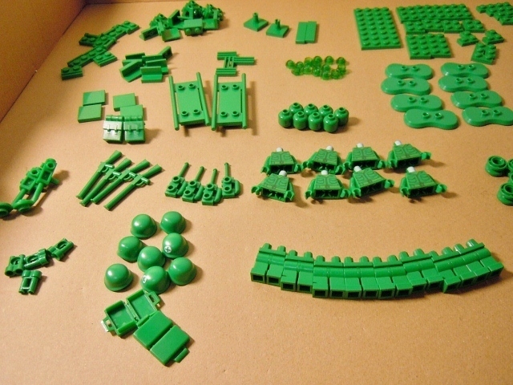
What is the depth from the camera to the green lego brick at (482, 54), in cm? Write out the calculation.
Opposite edges: (473, 50), (496, 56)
True size across the line of sight ~ 1.9 cm
Apparent size = sqrt((496 - 473)**2 + (56 - 50)**2) = 24 px
Focal length ~ 440 px
Distance = focal length * true size / apparent size = 440 * 1.9 / 24 = 34.8 cm
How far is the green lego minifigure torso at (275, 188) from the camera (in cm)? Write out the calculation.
Opposite edges: (251, 190), (294, 190)
True size across the line of sight ~ 2.6 cm
Apparent size = 294 - 251 = 43 px
Distance = focal length * true size / apparent size = 440 * 2.6 / 43 = 26.6 cm
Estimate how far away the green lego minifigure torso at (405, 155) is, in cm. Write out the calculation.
Opposite edges: (388, 155), (430, 155)
True size across the line of sight ~ 2.7 cm
Apparent size = 430 - 388 = 42 px
Distance = focal length * true size / apparent size = 440 * 2.7 / 42 = 28.3 cm
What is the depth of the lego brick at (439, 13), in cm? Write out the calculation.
Opposite edges: (397, 14), (470, 11)
True size across the line of sight ~ 6.6 cm
Apparent size = sqrt((470 - 397)**2 + (14 - 11)**2) = 73 px
Distance = focal length * true size / apparent size = 440 * 6.6 / 73 = 39.8 cm
